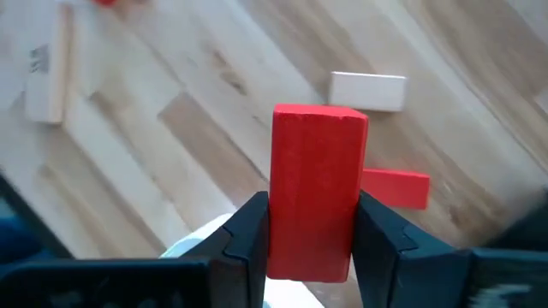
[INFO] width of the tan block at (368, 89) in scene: 31 mm
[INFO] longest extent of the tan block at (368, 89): 64 mm
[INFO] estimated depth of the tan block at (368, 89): 241 mm
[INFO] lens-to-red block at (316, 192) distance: 89 mm
